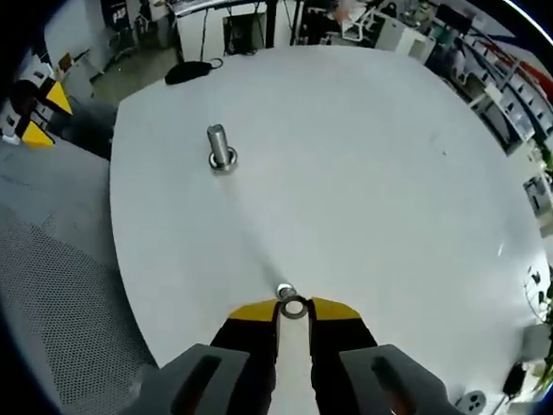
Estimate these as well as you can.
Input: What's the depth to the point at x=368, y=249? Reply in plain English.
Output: By my estimate, the point at x=368, y=249 is 212mm from the camera.
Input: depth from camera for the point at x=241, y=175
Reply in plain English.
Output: The picture puts the point at x=241, y=175 at a depth of 246mm.
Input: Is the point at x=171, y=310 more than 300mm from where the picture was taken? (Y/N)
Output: N.
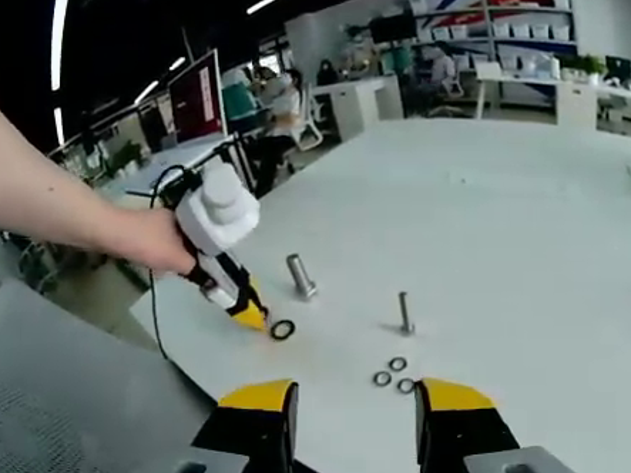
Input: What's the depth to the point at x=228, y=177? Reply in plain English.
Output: By my estimate, the point at x=228, y=177 is 276mm from the camera.
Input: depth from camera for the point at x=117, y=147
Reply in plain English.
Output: The picture puts the point at x=117, y=147 at a depth of 3870mm.
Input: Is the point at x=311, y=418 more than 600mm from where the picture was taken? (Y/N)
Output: N.
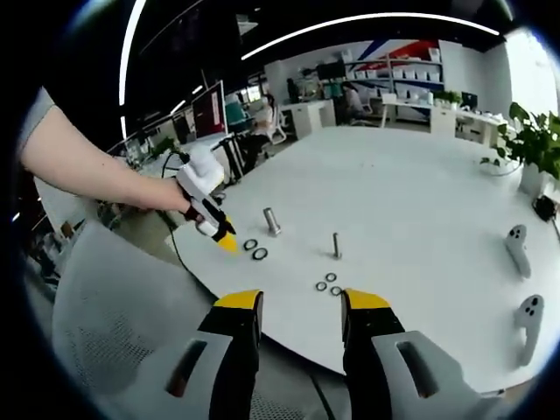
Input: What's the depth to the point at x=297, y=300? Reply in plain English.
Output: By my estimate, the point at x=297, y=300 is 272mm from the camera.
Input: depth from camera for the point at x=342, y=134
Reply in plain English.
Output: The picture puts the point at x=342, y=134 at a depth of 973mm.
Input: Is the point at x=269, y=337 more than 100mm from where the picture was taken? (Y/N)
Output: Y.
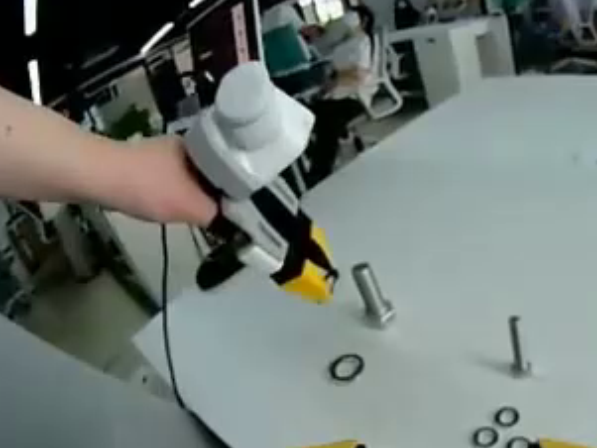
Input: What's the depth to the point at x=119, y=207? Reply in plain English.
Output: By my estimate, the point at x=119, y=207 is 288mm from the camera.
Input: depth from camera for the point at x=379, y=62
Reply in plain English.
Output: The picture puts the point at x=379, y=62 at a depth of 2818mm.
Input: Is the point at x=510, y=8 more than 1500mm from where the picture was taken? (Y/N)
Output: Y.
